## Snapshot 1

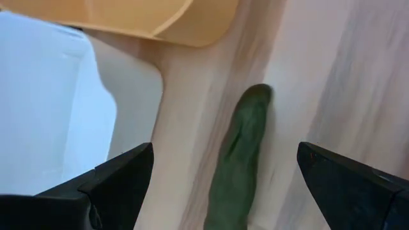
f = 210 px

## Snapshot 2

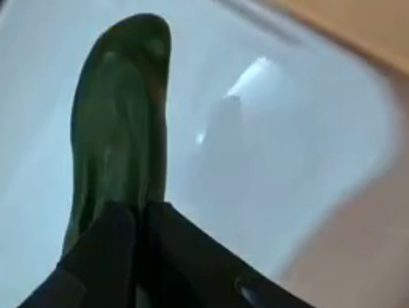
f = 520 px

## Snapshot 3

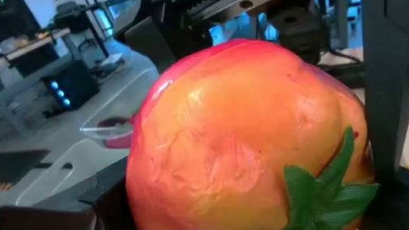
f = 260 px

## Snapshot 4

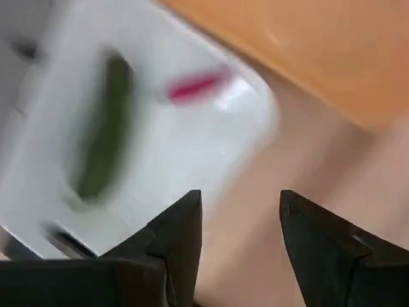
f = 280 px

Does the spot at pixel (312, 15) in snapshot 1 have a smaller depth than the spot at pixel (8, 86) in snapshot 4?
yes
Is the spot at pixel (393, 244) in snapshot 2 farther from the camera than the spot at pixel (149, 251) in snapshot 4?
yes
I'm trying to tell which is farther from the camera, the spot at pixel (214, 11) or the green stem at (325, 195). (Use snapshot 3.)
the spot at pixel (214, 11)
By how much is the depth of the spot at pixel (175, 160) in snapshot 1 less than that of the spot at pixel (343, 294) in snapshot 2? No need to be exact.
2 inches
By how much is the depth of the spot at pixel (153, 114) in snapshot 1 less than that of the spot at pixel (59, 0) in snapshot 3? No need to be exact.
145 inches
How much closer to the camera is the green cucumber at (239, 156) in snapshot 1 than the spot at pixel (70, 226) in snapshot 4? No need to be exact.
4 inches
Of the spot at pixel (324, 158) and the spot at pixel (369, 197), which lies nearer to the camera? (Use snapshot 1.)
the spot at pixel (369, 197)
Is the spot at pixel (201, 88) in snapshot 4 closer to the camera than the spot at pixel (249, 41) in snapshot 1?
no
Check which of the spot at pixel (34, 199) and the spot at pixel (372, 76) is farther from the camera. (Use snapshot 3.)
the spot at pixel (34, 199)
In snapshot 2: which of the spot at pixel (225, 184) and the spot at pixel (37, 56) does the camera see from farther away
the spot at pixel (225, 184)
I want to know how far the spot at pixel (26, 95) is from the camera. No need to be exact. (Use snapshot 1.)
8 inches
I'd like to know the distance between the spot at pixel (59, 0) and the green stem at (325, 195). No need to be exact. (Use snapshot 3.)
186 inches
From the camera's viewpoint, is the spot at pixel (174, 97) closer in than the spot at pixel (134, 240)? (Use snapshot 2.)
no
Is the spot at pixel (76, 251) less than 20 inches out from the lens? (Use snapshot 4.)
yes
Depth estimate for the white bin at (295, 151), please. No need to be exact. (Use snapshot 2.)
10 inches
